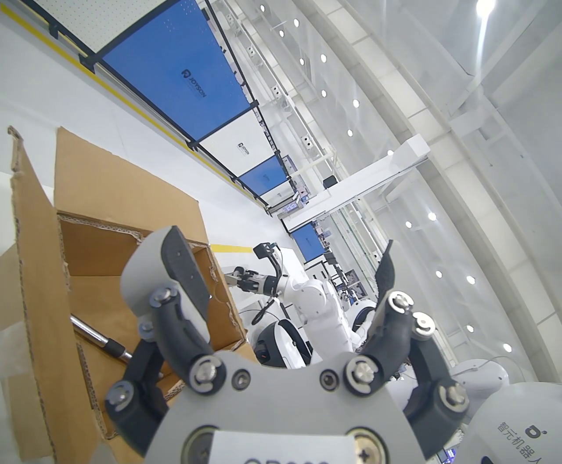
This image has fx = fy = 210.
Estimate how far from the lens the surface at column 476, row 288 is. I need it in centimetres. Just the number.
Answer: 546.1
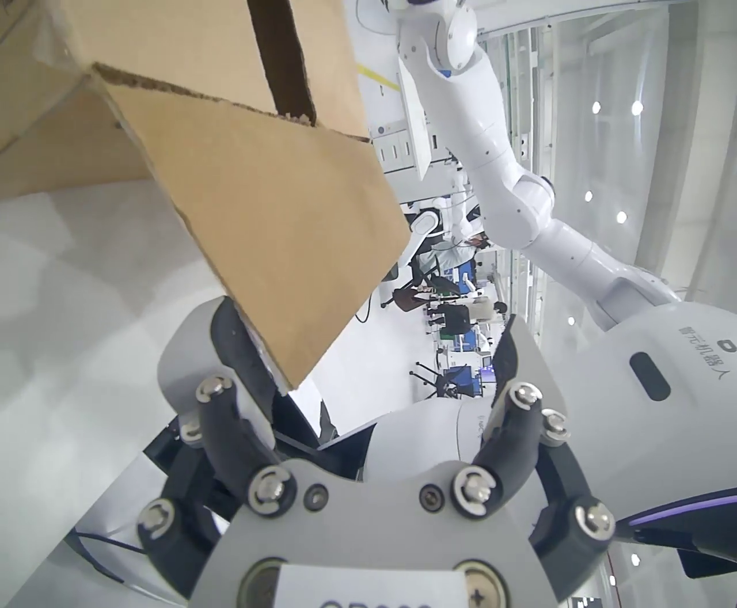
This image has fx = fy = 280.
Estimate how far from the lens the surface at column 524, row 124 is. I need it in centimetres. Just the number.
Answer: 574.2
